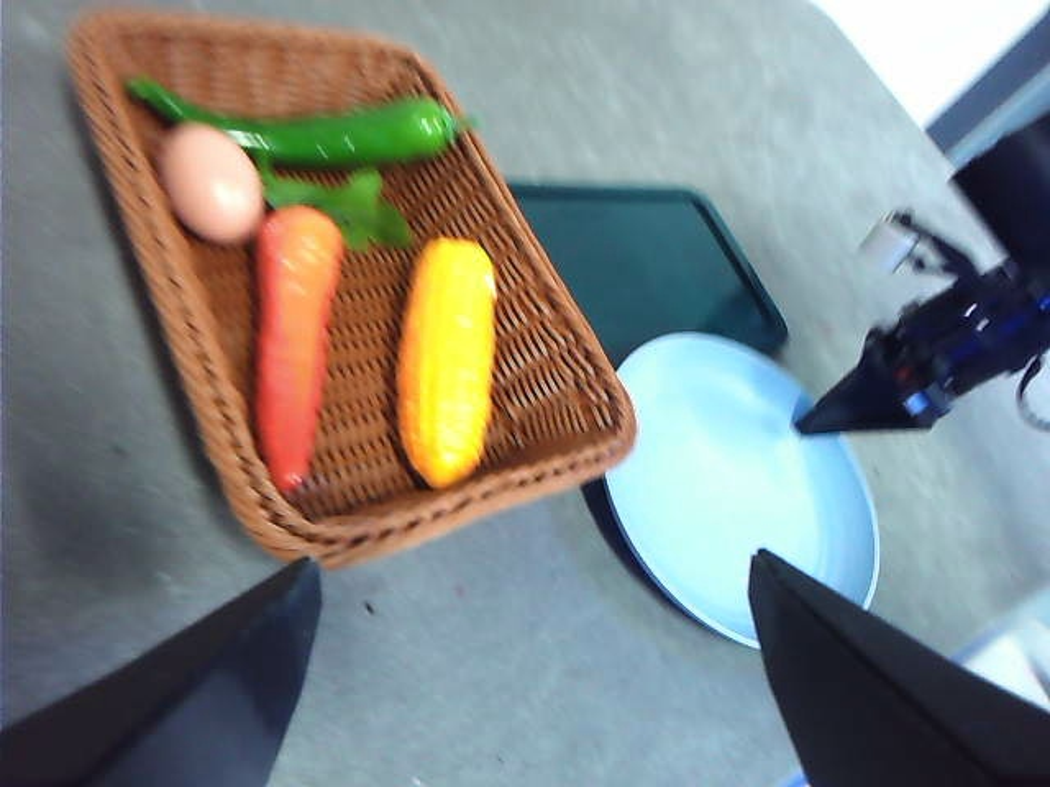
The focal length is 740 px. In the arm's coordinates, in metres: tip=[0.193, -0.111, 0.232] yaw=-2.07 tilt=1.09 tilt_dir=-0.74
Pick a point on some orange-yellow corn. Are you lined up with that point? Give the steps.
Orange-yellow corn: at (445, 361)
Spot straight below the gripper: below the image
Offset right in the image: about 0.021 m
Offset up in the image: about 0.177 m
Image right, in the arm's axes = (cos(yaw), sin(yaw)) = (cos(-2.07), sin(-2.07)) = (-0.479, -0.878)
Image up, in the arm's axes = (-sin(yaw), cos(yaw)) = (0.878, -0.479)
Move = offset right * image right + offset up * image up = 0.021 * (-0.479, -0.878) + 0.177 * (0.878, -0.479) = (0.145, -0.103) m
New position = tip + move = (0.193, -0.111) + (0.145, -0.103) = (0.338, -0.214) m
Distance to move = sqrt(0.145^2 + (-0.103)^2) = 0.178 m
Lined up (within 0.02 m)? 0.178 >= 0.02, so no
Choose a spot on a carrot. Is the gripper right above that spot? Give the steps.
Carrot: at (292, 351)
Spot straight below the gripper: below the image
Offset right in the image: about -0.045 m
Offset up in the image: about 0.168 m
Image right, in the arm's axes = (cos(yaw), sin(yaw)) = (cos(-2.07), sin(-2.07)) = (-0.479, -0.878)
Image up, in the arm's axes = (-sin(yaw), cos(yaw)) = (0.878, -0.479)
Move = offset right * image right + offset up * image up = -0.045 * (-0.479, -0.878) + 0.168 * (0.878, -0.479) = (0.169, -0.041) m
New position = tip + move = (0.193, -0.111) + (0.169, -0.041) = (0.362, -0.152) m
Distance to move = sqrt(0.169^2 + (-0.041)^2) = 0.174 m
Lined up (within 0.02 m)? 0.174 >= 0.02, so no
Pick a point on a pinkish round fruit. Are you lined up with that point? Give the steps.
Pinkish round fruit: at (210, 179)
Spot straight below the gripper: below the image
Offset right in the image: about -0.099 m
Offset up in the image: about 0.241 m
Image right, in the arm's axes = (cos(yaw), sin(yaw)) = (cos(-2.07), sin(-2.07)) = (-0.479, -0.878)
Image up, in the arm's axes = (-sin(yaw), cos(yaw)) = (0.878, -0.479)
Move = offset right * image right + offset up * image up = -0.099 * (-0.479, -0.878) + 0.241 * (0.878, -0.479) = (0.259, -0.029) m
New position = tip + move = (0.193, -0.111) + (0.259, -0.029) = (0.452, -0.140) m
Distance to move = sqrt(0.259^2 + (-0.029)^2) = 0.261 m
Lined up (within 0.02 m)? 0.261 >= 0.02, so no
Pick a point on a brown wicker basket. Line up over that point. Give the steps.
Brown wicker basket: at (474, 491)
Spot straight below the gripper: below the image
Offset right in the image: about 0.039 m
Offset up in the image: about 0.110 m
Image right, in the arm's axes = (cos(yaw), sin(yaw)) = (cos(-2.07), sin(-2.07)) = (-0.479, -0.878)
Image up, in the arm's axes = (-sin(yaw), cos(yaw)) = (0.878, -0.479)
Move = offset right * image right + offset up * image up = 0.039 * (-0.479, -0.878) + 0.110 * (0.878, -0.479) = (0.078, -0.087) m
New position = tip + move = (0.193, -0.111) + (0.078, -0.087) = (0.271, -0.198) m
Distance to move = sqrt(0.078^2 + (-0.087)^2) = 0.117 m
Lined up before moving (within 0.02 m)? 0.117 >= 0.02, so no
